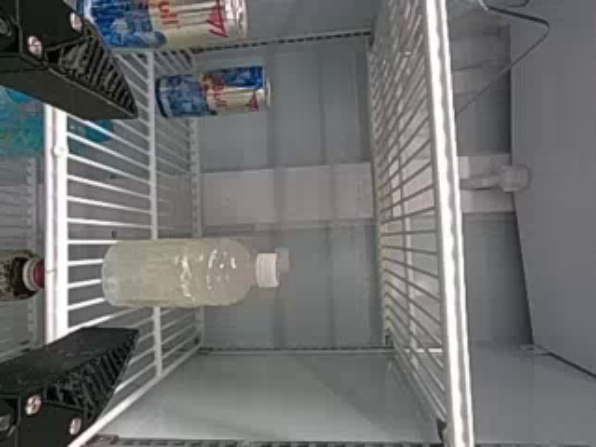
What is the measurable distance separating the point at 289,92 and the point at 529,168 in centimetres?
35.8

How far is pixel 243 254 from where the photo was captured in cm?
35.5

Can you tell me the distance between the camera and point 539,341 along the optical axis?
553 millimetres

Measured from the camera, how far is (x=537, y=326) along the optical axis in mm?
553

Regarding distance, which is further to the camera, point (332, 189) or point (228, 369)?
point (332, 189)

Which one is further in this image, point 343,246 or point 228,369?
point 343,246

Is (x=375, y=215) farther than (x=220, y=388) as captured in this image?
Yes

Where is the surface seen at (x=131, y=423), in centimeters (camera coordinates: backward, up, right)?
(-35.5, -18.0, -15.0)

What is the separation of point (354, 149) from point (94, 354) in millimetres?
537

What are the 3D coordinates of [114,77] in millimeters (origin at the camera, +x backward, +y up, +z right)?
(-152, 56, -71)

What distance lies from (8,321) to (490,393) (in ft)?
2.150

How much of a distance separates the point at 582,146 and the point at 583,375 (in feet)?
0.821

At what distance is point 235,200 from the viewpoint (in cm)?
61.9

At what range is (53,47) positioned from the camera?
120 millimetres

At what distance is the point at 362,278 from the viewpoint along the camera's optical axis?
2.048 ft

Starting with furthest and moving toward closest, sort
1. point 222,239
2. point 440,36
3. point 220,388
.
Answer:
point 220,388 → point 222,239 → point 440,36

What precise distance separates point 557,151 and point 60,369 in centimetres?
53.6

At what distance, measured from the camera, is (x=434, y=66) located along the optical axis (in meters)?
0.275

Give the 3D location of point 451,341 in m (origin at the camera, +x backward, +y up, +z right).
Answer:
(-0.265, -0.076, 0.099)

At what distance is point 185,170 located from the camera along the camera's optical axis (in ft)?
2.040

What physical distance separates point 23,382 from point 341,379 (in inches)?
15.80

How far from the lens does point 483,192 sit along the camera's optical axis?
1.926ft

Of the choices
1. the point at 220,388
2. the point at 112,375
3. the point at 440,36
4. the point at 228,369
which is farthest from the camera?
the point at 228,369
